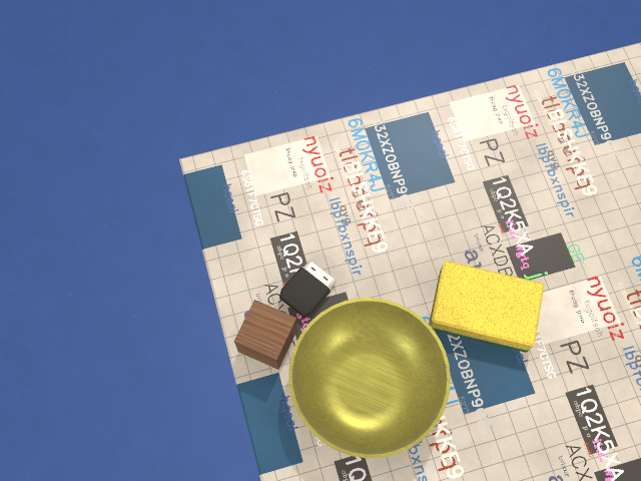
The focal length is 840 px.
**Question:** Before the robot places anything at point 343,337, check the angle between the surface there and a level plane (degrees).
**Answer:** 36

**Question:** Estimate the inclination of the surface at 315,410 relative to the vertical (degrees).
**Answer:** 46

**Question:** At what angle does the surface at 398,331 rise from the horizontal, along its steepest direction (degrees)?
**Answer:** 45

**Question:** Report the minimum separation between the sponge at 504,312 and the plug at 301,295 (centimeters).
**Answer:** 9.0

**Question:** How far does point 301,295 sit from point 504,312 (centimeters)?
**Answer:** 17.9

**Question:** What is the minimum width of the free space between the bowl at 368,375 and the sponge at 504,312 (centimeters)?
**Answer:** 1.3

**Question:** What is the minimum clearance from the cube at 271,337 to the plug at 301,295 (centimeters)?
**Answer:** 1.2

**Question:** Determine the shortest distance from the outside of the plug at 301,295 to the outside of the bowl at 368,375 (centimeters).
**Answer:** 2.3

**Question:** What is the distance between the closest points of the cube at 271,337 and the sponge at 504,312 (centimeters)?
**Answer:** 11.8

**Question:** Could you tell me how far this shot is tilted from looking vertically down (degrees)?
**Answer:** 21

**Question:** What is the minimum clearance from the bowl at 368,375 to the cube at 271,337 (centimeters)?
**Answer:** 0.9

